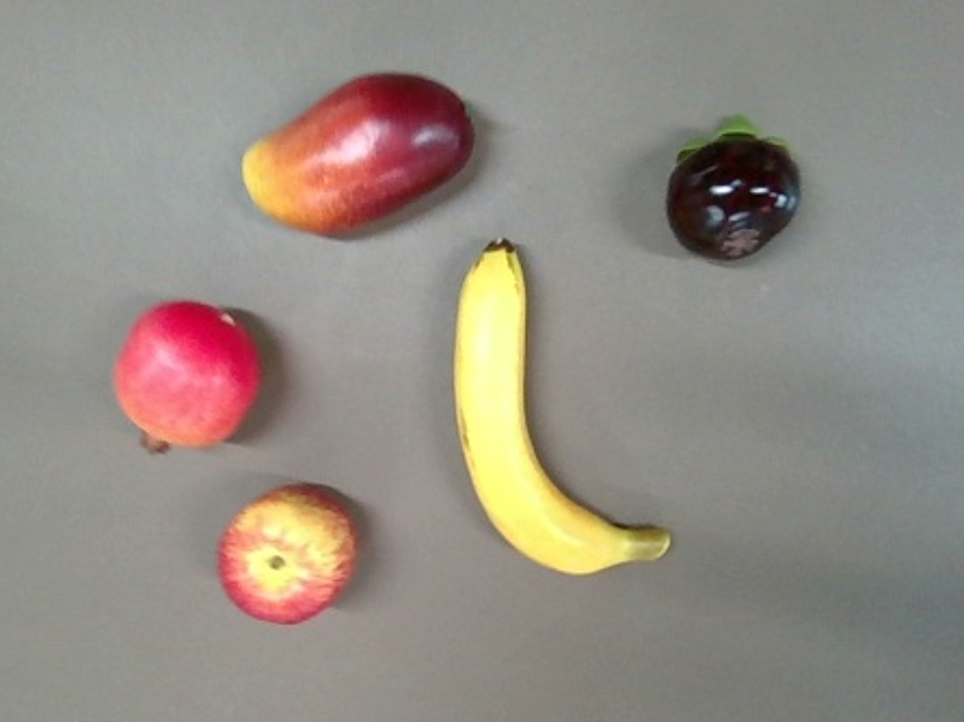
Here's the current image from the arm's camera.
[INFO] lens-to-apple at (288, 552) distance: 44 cm
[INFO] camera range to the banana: 45 cm
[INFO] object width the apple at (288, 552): 8 cm
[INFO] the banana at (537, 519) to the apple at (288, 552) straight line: 13 cm
